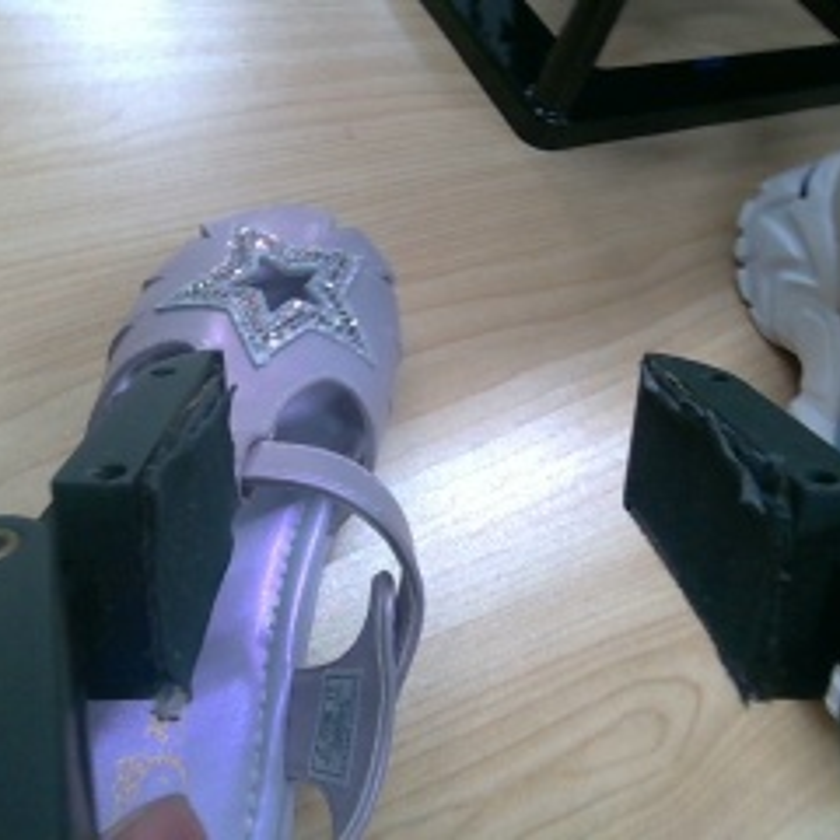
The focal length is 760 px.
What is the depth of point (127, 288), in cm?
21.7
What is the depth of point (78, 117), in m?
0.25
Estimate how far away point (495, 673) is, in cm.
18.5
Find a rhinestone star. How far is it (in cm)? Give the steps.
Position in the image: (278, 285)
Edges: (191, 280), (360, 324)
Span in pixels = sqrt((360 - 191)^2 + (324 - 280)^2) = 175 px
Actual span: about 3.9 cm
Distance = focal length * actual span / span in pixels = 760 * 3.9 / 175 = 16.9 cm
